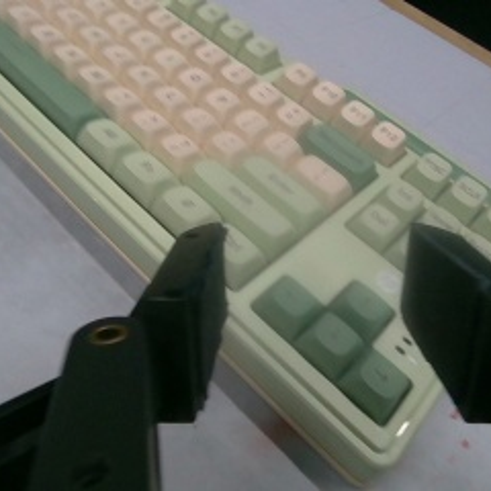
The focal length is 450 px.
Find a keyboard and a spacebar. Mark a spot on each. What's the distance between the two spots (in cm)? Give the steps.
Keyboard: at (185, 129), depth ~ 19.4 cm
Spacebar: at (56, 97), depth ~ 18.5 cm
Gap across the image ~ 5.3 cm
Depth gap = 19.4 - 18.5 = 0.9 cm
Distance = sqrt(gap across the image**2 + depth gap**2) = sqrt(5.3**2 + 0.9**2) = 5.4 cm
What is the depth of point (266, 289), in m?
0.157
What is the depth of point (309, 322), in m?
0.150
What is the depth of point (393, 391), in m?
0.138
